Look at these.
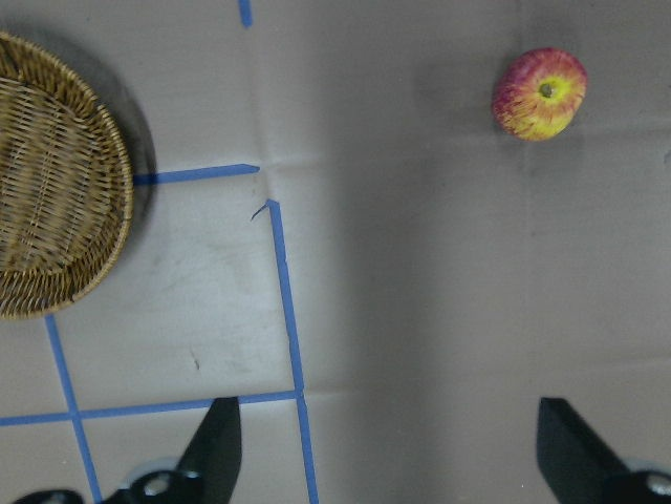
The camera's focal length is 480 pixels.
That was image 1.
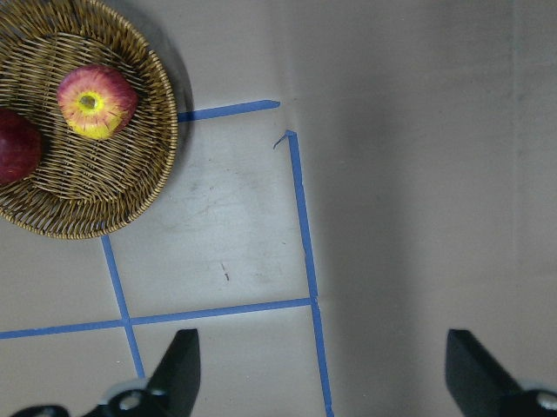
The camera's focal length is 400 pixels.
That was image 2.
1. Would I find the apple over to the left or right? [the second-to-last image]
right
